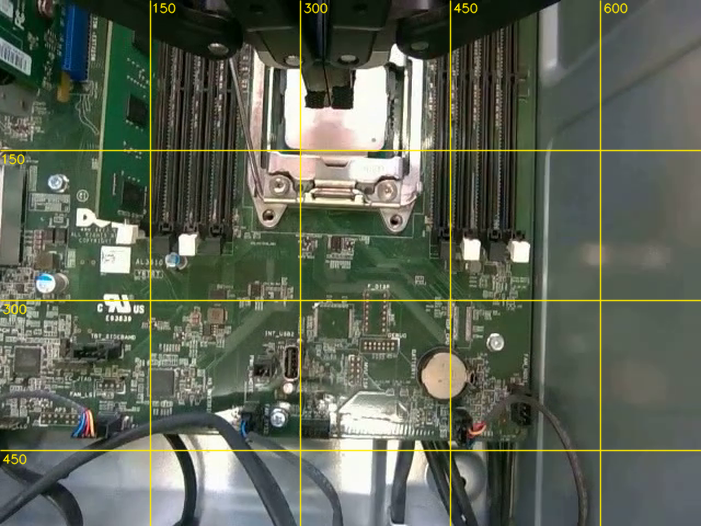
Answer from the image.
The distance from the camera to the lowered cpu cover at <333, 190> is nineteen centimetres.
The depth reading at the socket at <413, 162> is nineteen centimetres.
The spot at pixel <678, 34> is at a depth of twelve centimetres.
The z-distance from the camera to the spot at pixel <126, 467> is twenty centimetres.
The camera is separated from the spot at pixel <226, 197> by nineteen centimetres.
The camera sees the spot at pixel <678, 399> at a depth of eleven centimetres.
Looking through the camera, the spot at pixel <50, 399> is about nineteen centimetres away.
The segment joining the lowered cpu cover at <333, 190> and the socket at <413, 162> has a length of four centimetres.
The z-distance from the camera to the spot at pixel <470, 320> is nineteen centimetres.
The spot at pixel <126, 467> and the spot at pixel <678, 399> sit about twenty-two centimetres from each other.
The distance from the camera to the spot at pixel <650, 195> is thirteen centimetres.
